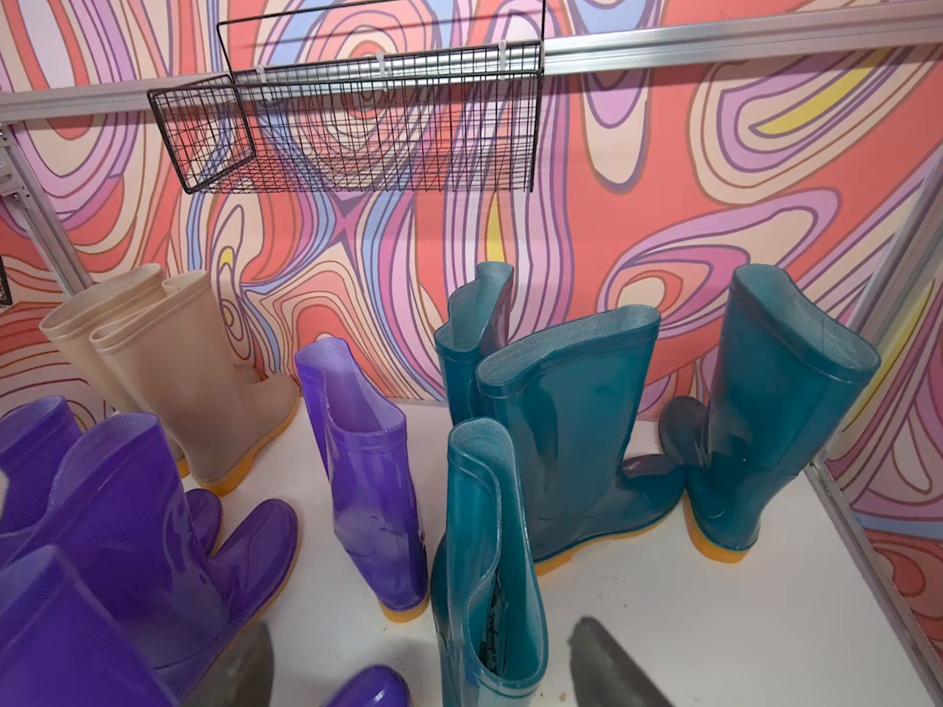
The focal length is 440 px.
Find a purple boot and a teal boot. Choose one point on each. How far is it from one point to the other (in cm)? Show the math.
Purple boot: pixel (357, 420), depth ≈ 33.4 cm
Teal boot: pixel (472, 334), depth ≈ 40.3 cm
Offset across the image ≈ 11.5 cm
Depth offset = 40.3 − 33.4 = 6.9 cm
Straight-line distance = √(offset across the image² + depth offset²) = √(11.5² + 6.9²) = 13.4 cm
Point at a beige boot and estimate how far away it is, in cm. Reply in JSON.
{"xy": [167, 353], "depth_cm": 53.0}
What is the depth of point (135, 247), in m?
0.753
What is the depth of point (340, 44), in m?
0.535
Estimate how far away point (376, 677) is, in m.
0.389
